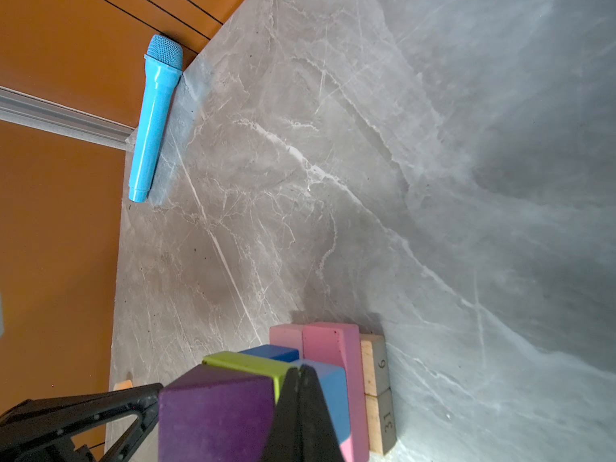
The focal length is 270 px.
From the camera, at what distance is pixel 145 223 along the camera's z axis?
455 millimetres

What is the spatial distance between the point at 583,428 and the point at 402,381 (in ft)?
0.21

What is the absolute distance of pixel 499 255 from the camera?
0.392 feet

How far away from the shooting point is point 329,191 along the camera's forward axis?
0.19 meters

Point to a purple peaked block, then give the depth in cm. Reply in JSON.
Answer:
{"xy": [216, 419], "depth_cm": 9.8}

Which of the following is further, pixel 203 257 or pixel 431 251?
pixel 203 257

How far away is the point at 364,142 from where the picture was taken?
169mm

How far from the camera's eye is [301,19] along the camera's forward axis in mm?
219

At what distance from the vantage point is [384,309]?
153 mm

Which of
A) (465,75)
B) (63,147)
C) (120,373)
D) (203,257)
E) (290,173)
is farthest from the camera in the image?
(63,147)

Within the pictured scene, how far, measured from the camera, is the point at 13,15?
33.2 cm

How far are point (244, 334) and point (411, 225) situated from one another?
170 mm

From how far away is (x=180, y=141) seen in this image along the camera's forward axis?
376 millimetres

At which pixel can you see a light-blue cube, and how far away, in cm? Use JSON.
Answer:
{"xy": [335, 398], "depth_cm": 12.5}

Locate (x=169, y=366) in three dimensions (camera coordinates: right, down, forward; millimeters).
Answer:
(-177, 161, 344)

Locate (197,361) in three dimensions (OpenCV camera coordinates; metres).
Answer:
(-0.121, 0.132, 0.295)

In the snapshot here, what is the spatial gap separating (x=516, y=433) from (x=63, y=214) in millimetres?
727

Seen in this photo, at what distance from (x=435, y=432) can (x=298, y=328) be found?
8.0 cm

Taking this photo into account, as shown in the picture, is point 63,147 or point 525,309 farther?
point 63,147
